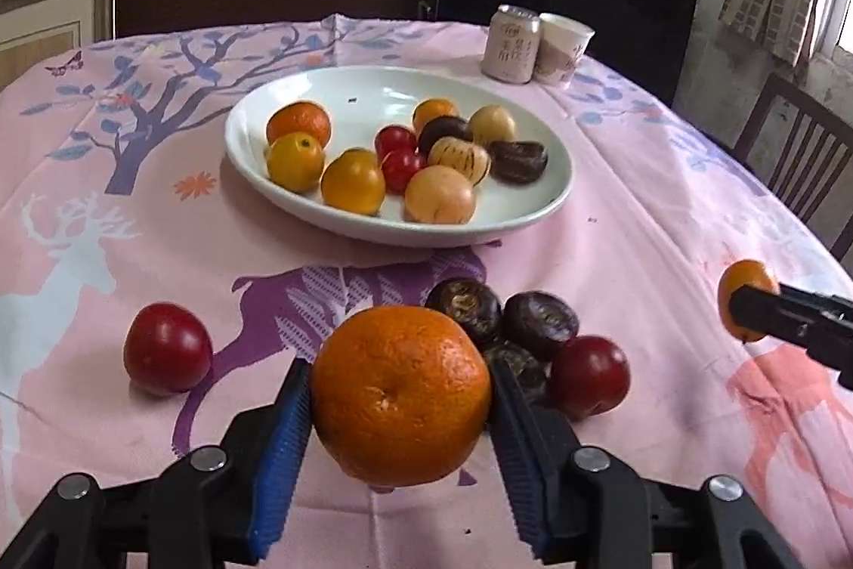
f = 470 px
Edge to edge, the small orange @ (403, 391) spans 0.04 m.
The distance from the camera to the can is 0.50 m.
The distance between the lens and the white plate is 0.41 m.
